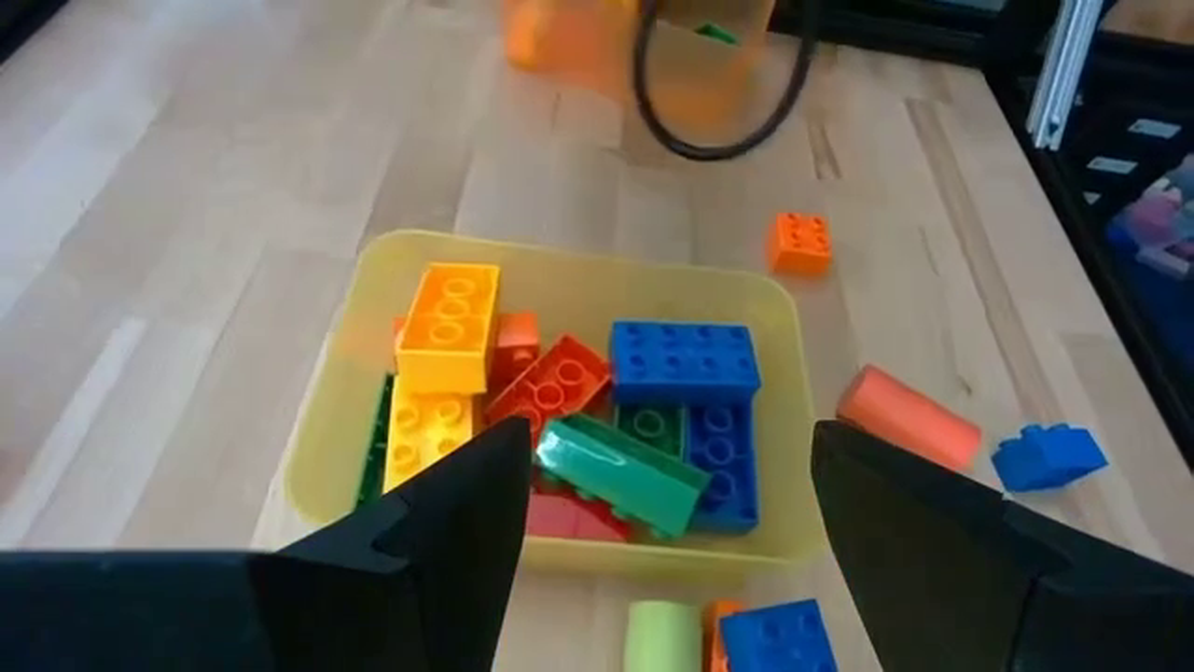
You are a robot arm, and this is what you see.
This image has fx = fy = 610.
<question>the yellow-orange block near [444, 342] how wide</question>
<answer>3.3 centimeters.</answer>
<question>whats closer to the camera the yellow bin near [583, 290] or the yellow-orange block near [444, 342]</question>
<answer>The yellow-orange block.</answer>
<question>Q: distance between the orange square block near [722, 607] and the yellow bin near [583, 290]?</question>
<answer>14.6 centimeters.</answer>
